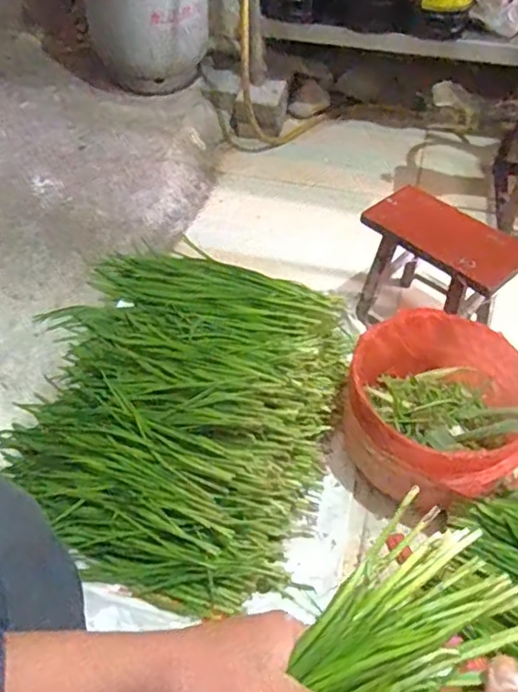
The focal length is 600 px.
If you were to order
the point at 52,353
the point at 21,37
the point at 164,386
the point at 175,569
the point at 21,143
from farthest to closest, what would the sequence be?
the point at 21,37, the point at 21,143, the point at 52,353, the point at 164,386, the point at 175,569

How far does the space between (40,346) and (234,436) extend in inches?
18.79

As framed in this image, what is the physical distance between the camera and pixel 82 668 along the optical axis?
1.173 ft

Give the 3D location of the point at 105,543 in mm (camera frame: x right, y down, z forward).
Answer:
(-220, 282, 883)

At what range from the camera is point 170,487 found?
89.2 cm

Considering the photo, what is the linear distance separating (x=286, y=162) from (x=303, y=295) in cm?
61.3

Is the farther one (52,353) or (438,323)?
(52,353)

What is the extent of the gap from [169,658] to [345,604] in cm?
10.8

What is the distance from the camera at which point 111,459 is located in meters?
0.94

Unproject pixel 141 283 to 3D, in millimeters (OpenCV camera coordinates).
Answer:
(-255, -136, 1300)

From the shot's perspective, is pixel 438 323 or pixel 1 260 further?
pixel 1 260

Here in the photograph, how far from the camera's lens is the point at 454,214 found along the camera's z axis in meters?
1.10

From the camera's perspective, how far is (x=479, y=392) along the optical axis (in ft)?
3.36

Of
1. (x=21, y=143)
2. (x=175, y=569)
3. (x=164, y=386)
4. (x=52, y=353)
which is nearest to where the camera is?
(x=175, y=569)

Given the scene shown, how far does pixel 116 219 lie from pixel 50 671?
1156 mm

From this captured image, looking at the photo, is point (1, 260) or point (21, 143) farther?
point (21, 143)

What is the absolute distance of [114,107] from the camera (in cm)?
164.3

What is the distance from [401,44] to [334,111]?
0.33 m

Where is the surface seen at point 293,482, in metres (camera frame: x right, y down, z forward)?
(0.054, 0.210, 0.947)

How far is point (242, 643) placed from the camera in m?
0.37

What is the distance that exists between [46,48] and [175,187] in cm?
76.9

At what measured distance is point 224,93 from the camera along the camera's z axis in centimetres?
173.0

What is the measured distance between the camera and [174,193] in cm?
150.1
